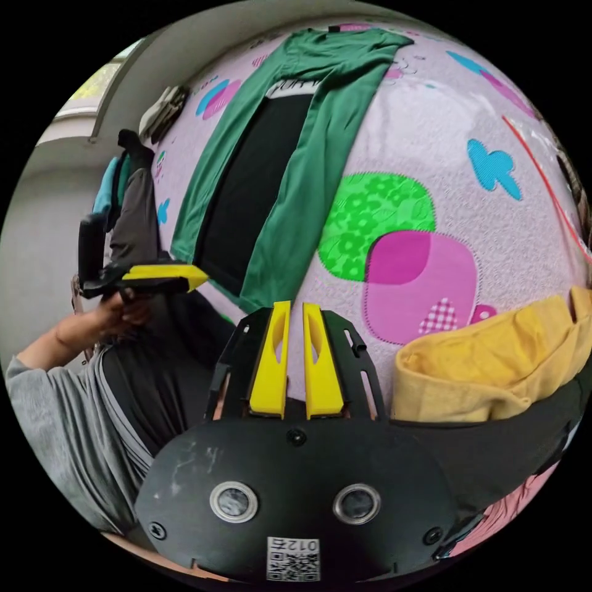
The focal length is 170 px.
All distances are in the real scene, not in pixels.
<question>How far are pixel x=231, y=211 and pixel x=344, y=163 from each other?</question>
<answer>Roughly 7.6 in.</answer>
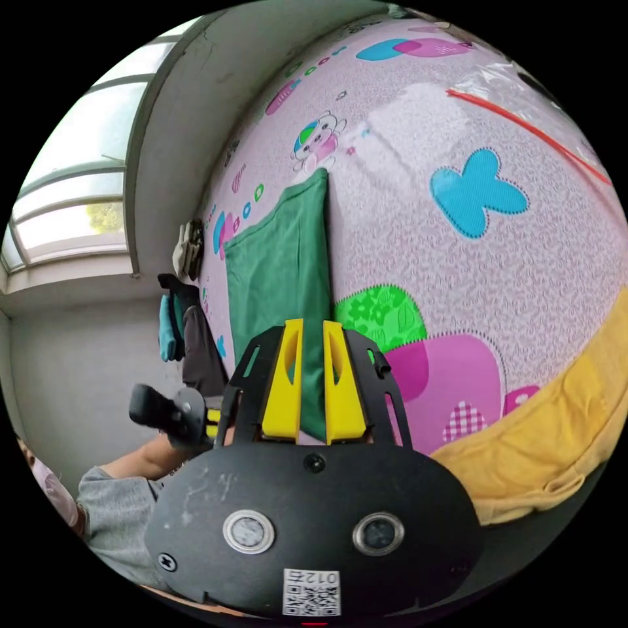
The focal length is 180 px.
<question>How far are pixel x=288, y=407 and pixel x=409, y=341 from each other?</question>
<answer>Roughly 5.9 in.</answer>
